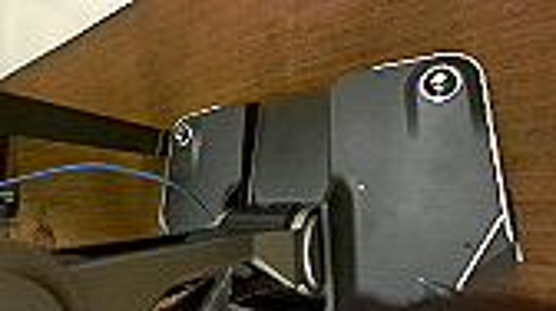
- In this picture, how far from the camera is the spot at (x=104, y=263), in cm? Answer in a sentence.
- The spot at (x=104, y=263) lies at roughly 19.5 centimeters from the camera.
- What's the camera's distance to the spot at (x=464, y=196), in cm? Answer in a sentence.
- The camera sees the spot at (x=464, y=196) at a depth of 40.6 centimeters.
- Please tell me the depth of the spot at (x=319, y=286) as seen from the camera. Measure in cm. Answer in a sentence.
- From where the picture was taken, the spot at (x=319, y=286) is about 42.8 centimeters away.
